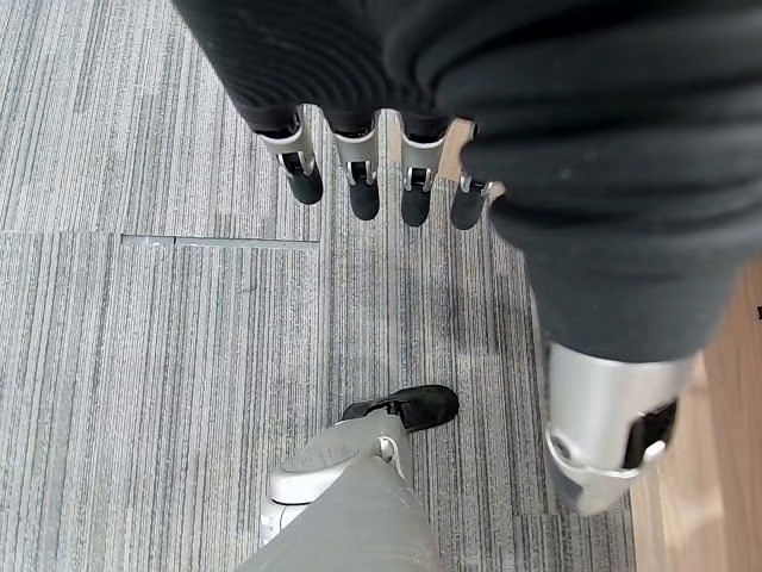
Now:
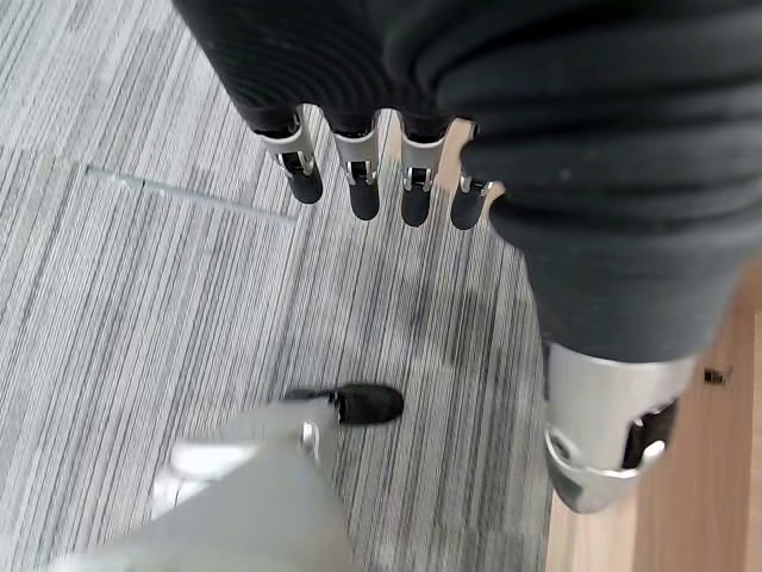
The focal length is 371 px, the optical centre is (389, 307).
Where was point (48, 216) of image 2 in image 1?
[96, 288]
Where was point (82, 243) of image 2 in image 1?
[132, 307]
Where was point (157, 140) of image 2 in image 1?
[178, 196]
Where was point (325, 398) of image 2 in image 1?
[383, 408]
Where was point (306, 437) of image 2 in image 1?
[385, 450]
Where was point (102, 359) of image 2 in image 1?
[171, 410]
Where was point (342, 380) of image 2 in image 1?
[393, 388]
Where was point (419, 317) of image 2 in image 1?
[455, 313]
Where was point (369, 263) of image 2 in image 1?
[396, 270]
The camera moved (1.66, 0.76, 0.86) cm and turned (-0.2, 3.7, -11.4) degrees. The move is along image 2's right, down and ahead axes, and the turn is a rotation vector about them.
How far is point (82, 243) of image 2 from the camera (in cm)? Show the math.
Match in image 1: (132, 307)
Lens distortion: small
Without the rotation = (132, 307) rotated by (0.2, -3.7, 11.4) degrees = (100, 250)
Shift in x = 100 − 82 = 18 px
Pixels from centre = 100 − 389 = -289 px
Depth = (focal length × move right − pixels from centre × move ahead) ÷ shift = (371 × 1.66 − (-289) × 0.86) ÷ 18 = (615.86 − (-248.54)) ÷ 18 = 864.4 ÷ 18 = 48.0 cm
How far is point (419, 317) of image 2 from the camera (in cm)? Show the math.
Match in image 1: (455, 313)
Lens distortion: small
Without the rotation = (455, 313) rotated by (0.2, -3.7, 11.4) degrees = (428, 322)
Shift in x = 428 − 419 = 9 px, too small to triangulate
Depth by eye ≈ 56.2 cm
